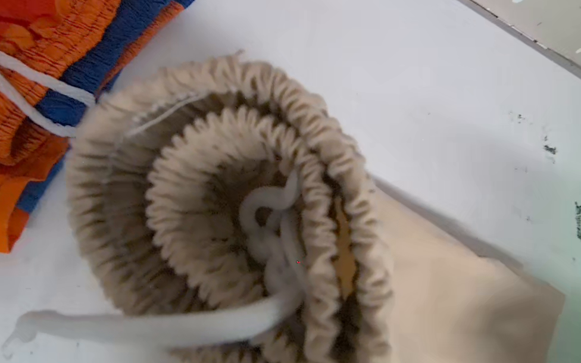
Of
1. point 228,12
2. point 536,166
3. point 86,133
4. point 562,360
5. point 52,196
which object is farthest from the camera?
point 536,166

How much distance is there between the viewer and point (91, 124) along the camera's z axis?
0.082 meters

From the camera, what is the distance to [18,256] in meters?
0.238

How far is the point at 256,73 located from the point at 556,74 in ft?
2.095

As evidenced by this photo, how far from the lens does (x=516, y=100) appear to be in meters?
0.502

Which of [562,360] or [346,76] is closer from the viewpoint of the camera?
[346,76]

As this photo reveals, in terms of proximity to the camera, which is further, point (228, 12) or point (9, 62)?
point (228, 12)

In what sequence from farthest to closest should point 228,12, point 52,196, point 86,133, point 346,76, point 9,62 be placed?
point 346,76, point 228,12, point 52,196, point 9,62, point 86,133

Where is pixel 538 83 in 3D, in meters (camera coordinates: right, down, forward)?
(0.340, -0.126, 0.535)

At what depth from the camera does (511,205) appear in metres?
0.449

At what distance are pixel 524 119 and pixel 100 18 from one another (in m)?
0.486

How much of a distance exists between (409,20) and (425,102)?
0.093 metres

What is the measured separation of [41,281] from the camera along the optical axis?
0.788ft

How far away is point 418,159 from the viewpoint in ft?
1.311

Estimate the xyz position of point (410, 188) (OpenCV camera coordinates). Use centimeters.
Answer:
(11.7, 0.6, 38.7)

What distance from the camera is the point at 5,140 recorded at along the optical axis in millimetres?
211

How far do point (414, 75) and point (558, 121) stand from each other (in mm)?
259

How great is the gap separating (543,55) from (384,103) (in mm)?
384

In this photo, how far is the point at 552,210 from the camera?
0.483m

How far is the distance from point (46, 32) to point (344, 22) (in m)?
0.262

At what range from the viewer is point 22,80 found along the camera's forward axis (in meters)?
0.217

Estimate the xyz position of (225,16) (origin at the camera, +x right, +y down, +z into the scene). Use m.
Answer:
(-0.054, -0.131, 0.336)

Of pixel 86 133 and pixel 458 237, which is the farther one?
pixel 458 237
